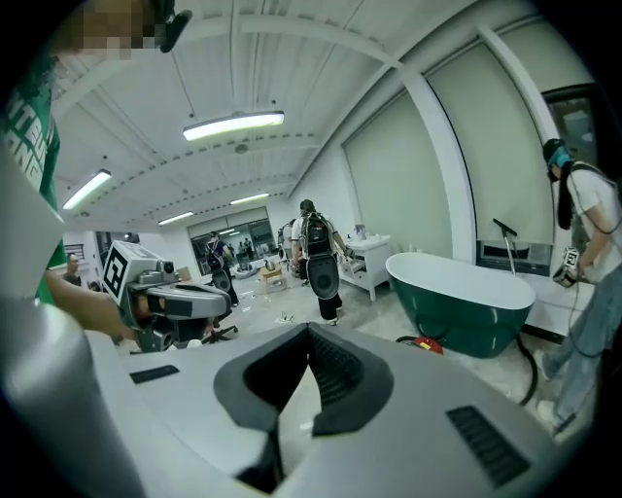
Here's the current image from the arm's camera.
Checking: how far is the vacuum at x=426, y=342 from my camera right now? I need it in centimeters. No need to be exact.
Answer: 59 cm.
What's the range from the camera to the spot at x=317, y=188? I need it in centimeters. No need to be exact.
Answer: 344 cm.
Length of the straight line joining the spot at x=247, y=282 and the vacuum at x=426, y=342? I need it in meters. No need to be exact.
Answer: 4.39 m.
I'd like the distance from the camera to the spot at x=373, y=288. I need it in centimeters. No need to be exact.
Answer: 186 cm.
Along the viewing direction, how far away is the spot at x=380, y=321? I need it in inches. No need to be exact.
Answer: 57 in.
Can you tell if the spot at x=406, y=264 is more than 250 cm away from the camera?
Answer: No.
